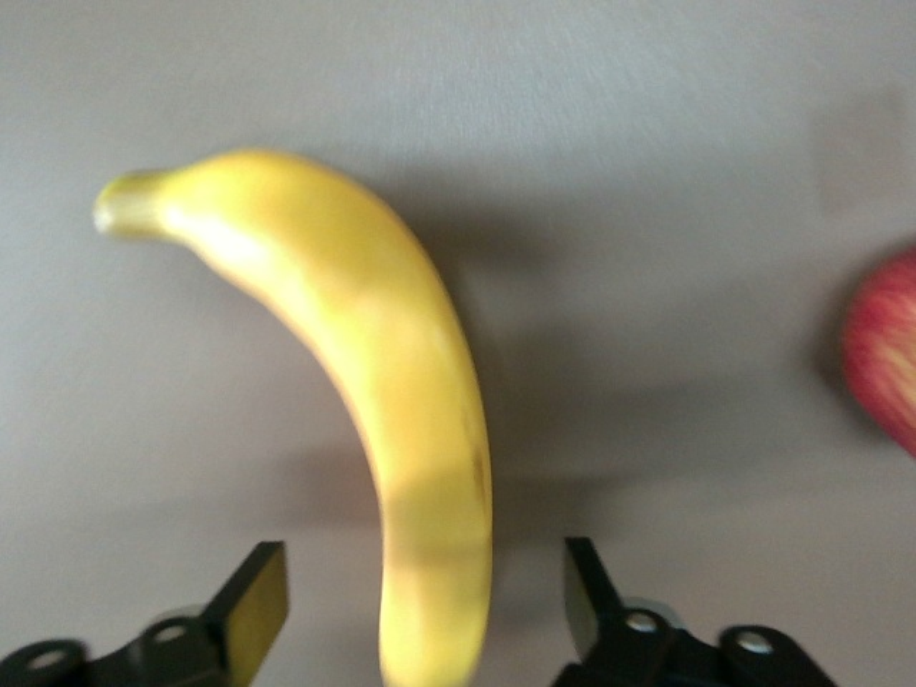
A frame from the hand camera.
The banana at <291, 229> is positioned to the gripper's left.
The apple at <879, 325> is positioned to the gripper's right.
